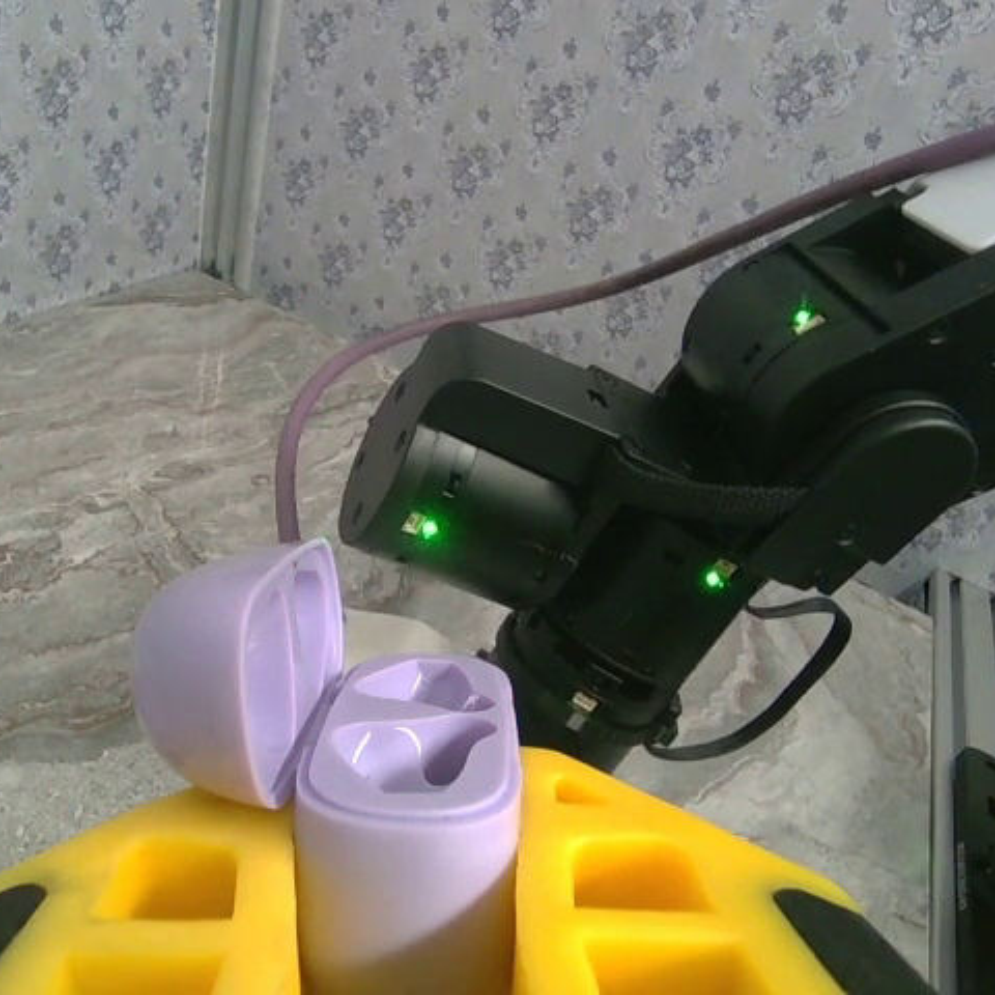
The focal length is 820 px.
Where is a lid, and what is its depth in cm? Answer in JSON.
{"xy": [239, 643], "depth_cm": 6.5}
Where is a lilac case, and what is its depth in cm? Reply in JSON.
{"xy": [399, 761], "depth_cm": 7.4}
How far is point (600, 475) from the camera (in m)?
0.199
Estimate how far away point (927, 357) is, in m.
0.174
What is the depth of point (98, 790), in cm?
34.6
